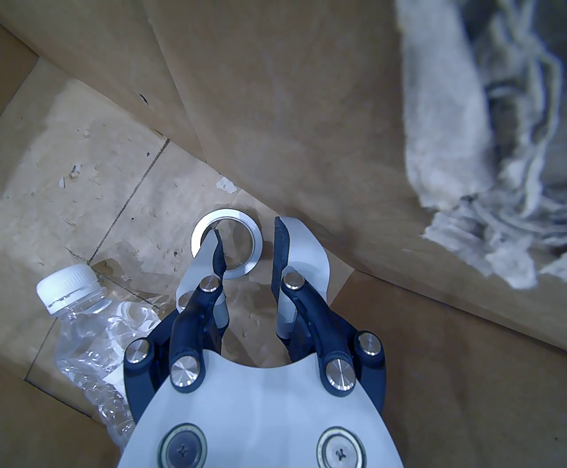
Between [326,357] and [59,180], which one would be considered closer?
[326,357]

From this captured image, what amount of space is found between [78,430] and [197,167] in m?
0.220

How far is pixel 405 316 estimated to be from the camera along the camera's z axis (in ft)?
0.407

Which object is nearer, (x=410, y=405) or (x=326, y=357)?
(x=326, y=357)

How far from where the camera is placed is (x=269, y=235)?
0.559 feet

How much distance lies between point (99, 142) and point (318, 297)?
0.591 feet

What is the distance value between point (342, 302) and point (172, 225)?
146mm

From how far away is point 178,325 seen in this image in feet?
0.223

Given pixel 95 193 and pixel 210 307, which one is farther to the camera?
pixel 95 193

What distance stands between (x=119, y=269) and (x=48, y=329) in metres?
0.071

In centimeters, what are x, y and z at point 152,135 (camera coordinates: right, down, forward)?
(-8.7, -6.8, 15.5)

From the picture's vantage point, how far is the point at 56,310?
0.118 metres

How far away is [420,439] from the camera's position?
0.258 feet

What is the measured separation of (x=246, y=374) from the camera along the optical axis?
0.200 ft

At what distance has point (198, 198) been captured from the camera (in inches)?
6.38

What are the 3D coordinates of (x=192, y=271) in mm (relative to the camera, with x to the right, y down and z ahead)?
(-35, 19, 95)

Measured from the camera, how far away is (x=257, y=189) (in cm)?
13.9
